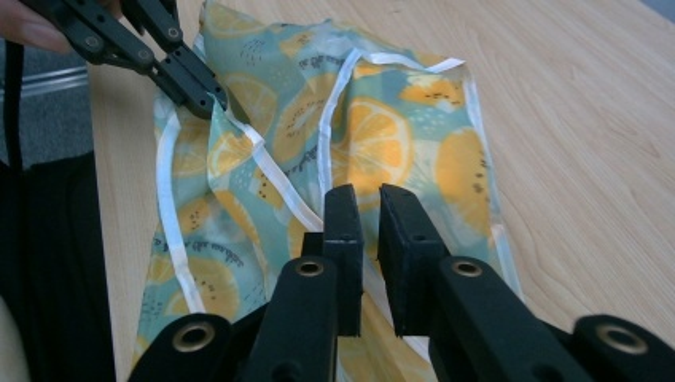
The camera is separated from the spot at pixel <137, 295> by 19 cm.
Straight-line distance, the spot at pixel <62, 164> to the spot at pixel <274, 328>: 38 cm.
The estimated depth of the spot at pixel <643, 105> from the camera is 31 cm.
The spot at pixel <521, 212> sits 24 cm from the camera.
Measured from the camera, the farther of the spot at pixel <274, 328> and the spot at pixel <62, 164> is the spot at pixel <62, 164>.
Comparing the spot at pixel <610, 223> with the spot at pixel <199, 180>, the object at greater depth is the spot at pixel <610, 223>.
